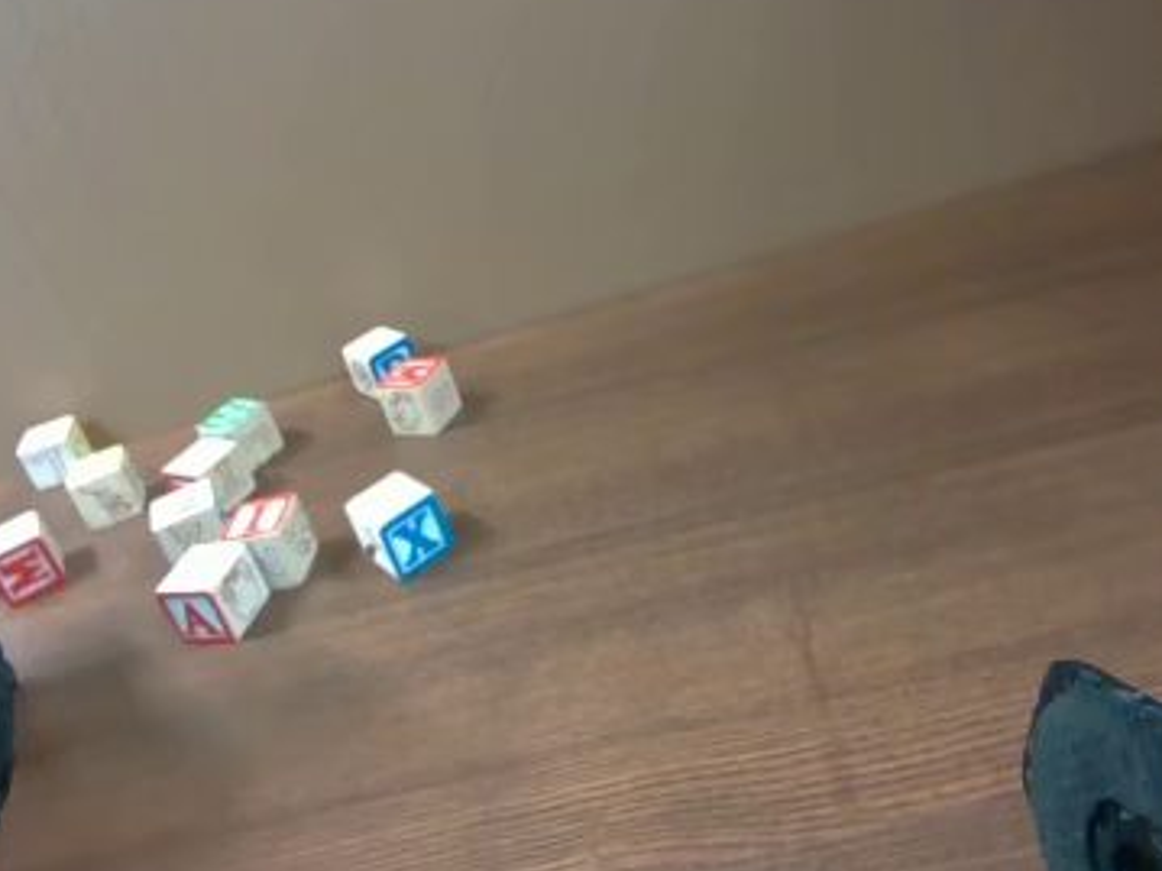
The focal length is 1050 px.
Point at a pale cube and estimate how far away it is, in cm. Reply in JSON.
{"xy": [212, 590], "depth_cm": 42.4}
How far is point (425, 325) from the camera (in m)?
0.644
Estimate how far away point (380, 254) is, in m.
0.624
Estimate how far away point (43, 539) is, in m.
0.515
